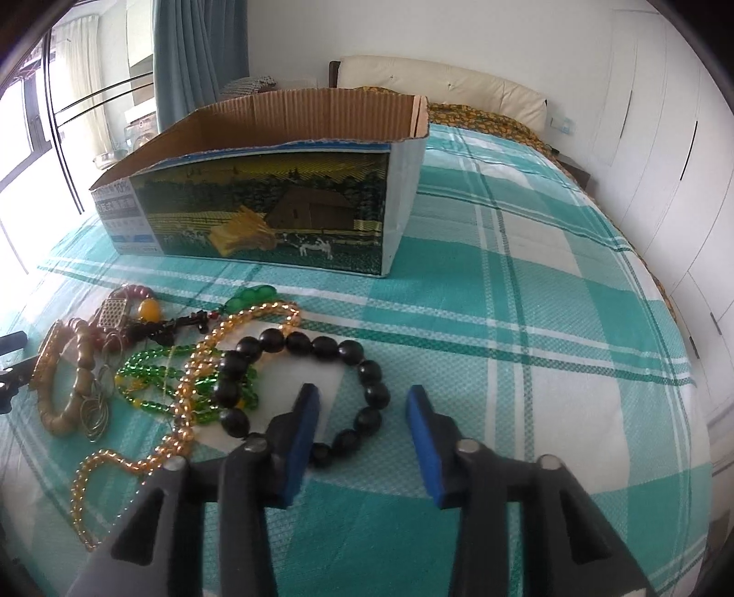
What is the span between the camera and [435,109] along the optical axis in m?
1.539

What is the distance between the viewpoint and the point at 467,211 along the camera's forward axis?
9.41 inches

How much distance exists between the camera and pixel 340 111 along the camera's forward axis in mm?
252

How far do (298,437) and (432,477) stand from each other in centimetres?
4.4

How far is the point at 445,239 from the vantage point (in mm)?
209

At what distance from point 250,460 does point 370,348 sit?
0.088 meters

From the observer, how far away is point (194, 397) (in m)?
0.111

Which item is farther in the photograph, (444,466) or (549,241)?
(549,241)

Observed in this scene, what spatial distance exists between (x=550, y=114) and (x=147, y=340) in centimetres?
283.2

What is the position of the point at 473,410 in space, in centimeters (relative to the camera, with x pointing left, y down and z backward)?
(-5.4, 4.4, -12.3)

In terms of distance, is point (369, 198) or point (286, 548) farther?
point (369, 198)

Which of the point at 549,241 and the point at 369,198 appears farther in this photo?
the point at 549,241

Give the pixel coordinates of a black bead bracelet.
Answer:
(349, 354)

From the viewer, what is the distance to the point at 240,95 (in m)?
1.526

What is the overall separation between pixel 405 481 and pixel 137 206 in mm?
253

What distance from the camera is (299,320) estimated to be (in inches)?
6.04

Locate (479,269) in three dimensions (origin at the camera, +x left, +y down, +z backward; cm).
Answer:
(-8.4, -3.5, -18.7)

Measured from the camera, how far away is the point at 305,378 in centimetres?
13.4

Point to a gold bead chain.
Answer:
[186,389]

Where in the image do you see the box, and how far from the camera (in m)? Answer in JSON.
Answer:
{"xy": [275, 211], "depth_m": 0.150}
